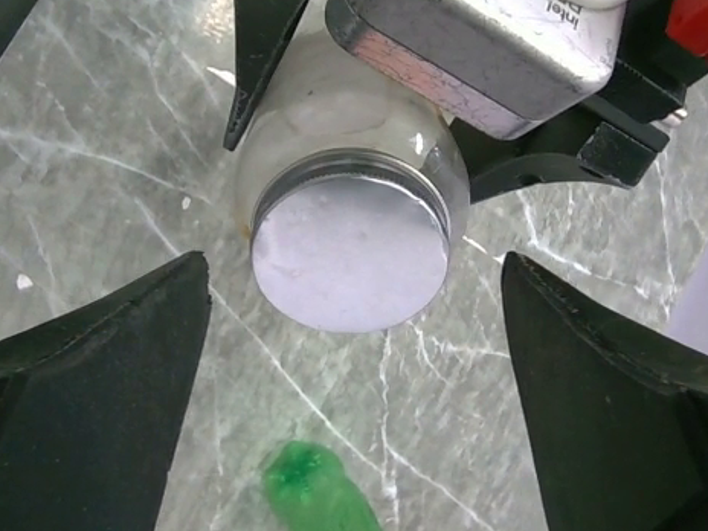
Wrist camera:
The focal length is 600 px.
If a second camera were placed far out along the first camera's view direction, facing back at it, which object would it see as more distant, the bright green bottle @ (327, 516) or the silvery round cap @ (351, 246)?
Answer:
the silvery round cap
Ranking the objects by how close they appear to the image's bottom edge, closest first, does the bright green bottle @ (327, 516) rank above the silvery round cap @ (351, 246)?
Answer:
yes
